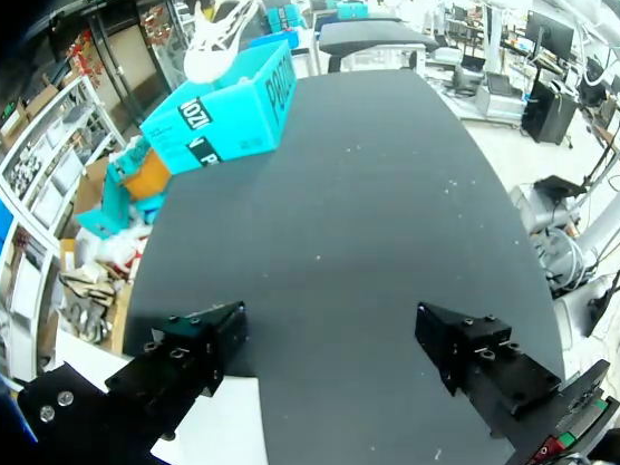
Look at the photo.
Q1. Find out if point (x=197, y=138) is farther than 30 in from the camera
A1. no

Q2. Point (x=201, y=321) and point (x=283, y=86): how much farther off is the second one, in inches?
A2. 16.3 in

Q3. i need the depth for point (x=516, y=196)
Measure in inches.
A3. 30.1 in

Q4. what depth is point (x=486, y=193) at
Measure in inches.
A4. 11.7 in

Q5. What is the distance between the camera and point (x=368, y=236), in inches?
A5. 12.1 in

